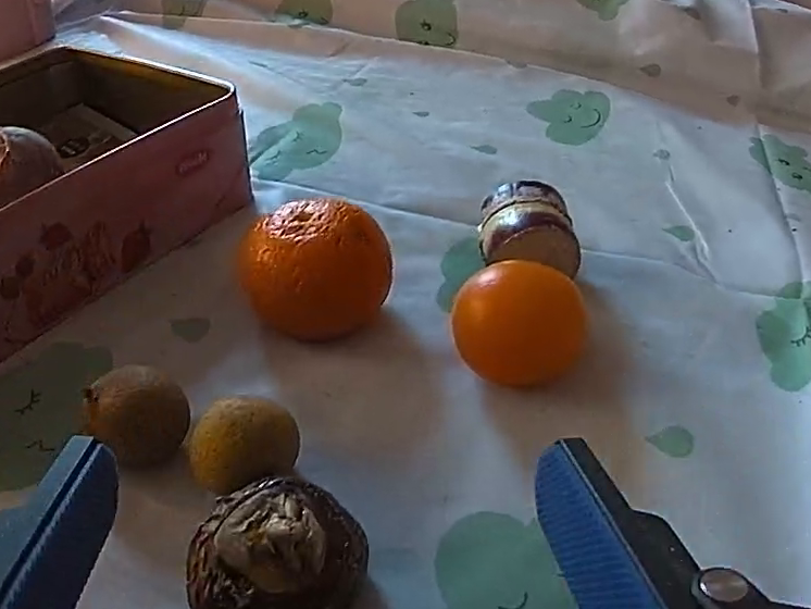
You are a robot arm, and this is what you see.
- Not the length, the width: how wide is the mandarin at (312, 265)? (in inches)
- Best guess: 1.8 in.
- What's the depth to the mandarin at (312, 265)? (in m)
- Looks like 0.190 m.
